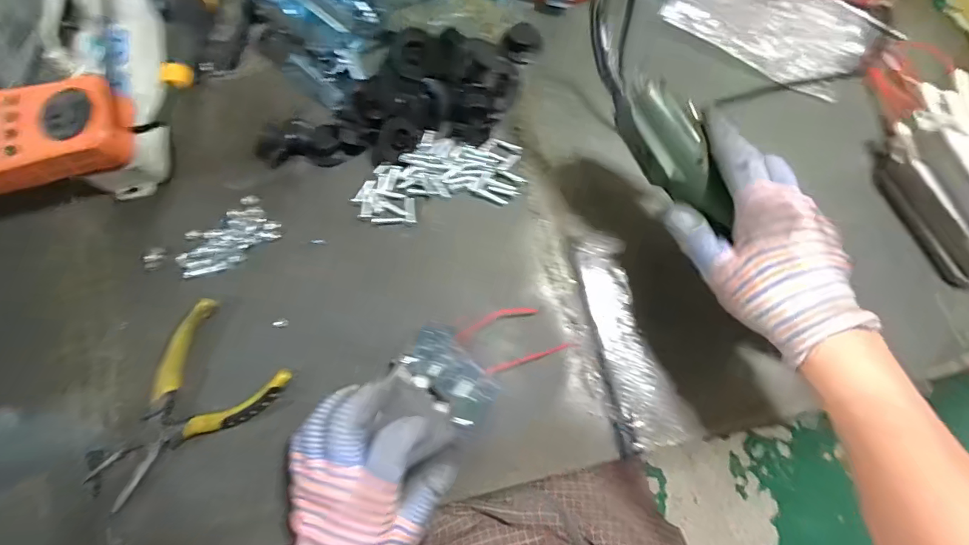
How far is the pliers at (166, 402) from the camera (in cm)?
35.7
